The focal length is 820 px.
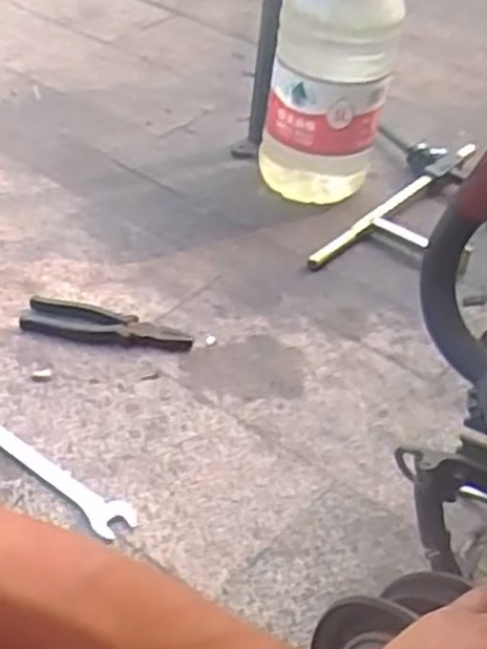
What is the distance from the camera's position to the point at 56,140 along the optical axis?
4.268ft

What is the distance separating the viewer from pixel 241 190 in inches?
48.17

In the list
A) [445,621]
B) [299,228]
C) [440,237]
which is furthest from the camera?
[299,228]

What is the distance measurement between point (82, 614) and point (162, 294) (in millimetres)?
773

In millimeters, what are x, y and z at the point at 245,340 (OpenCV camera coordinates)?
(1, 21, 973)

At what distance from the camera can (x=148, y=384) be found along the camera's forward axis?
0.889 meters

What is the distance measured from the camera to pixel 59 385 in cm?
87.4

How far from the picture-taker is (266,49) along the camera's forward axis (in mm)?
1271

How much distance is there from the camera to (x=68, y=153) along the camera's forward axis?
1271 millimetres

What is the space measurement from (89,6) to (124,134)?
491mm

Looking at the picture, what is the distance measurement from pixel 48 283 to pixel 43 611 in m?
0.790

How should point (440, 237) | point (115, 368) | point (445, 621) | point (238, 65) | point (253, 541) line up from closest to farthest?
point (445, 621), point (440, 237), point (253, 541), point (115, 368), point (238, 65)

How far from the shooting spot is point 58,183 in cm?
119.4

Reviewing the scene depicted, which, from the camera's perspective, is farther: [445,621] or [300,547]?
[300,547]

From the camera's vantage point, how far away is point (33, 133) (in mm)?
1309

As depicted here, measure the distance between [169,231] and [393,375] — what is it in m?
0.366

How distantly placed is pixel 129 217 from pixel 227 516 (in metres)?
0.511

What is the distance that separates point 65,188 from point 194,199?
0.181m

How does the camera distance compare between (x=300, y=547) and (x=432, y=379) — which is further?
(x=432, y=379)

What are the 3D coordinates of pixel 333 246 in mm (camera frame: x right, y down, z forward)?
(117, -99, 1130)

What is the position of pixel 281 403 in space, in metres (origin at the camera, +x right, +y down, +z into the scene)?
(0.041, 0.087, 0.893)

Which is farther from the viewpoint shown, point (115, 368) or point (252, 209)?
point (252, 209)

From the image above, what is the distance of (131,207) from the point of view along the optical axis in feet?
3.784
